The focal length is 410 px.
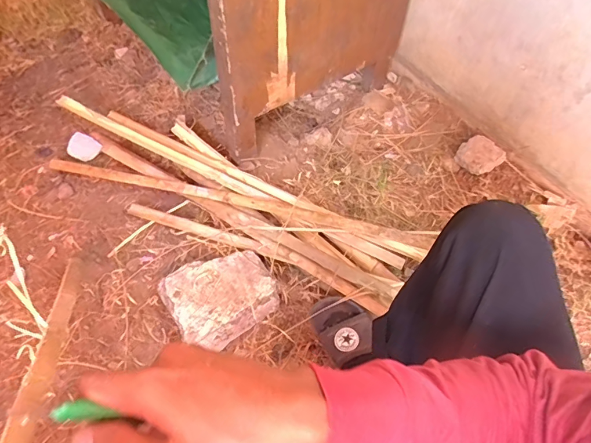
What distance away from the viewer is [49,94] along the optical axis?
1214 mm

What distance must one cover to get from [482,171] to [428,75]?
33.6 centimetres

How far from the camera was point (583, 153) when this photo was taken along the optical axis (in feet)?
2.763

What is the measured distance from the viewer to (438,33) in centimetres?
104.6

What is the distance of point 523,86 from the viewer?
89.5 centimetres

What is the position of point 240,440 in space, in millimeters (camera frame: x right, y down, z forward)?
(-30, 122, 231)

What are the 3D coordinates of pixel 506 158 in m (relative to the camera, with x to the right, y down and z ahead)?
(0.531, -0.159, 1.003)

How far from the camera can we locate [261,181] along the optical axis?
970 millimetres

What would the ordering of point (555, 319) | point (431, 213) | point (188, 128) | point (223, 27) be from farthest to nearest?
point (188, 128), point (431, 213), point (223, 27), point (555, 319)

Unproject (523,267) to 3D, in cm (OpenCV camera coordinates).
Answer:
(21.8, 4.4, 37.9)

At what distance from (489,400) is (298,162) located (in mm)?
827

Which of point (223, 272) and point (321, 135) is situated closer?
point (223, 272)

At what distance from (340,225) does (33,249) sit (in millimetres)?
674

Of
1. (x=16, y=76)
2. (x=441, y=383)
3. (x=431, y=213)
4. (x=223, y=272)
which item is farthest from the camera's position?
(x=16, y=76)

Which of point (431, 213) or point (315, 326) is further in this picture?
point (431, 213)

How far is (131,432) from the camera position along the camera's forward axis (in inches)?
9.41

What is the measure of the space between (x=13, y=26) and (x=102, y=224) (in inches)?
33.09

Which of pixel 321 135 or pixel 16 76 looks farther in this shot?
pixel 16 76

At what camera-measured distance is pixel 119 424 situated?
0.242 m

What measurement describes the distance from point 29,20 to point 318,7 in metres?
1.044

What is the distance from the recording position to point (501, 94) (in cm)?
96.6

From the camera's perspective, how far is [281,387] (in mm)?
253

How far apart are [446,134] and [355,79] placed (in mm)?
362
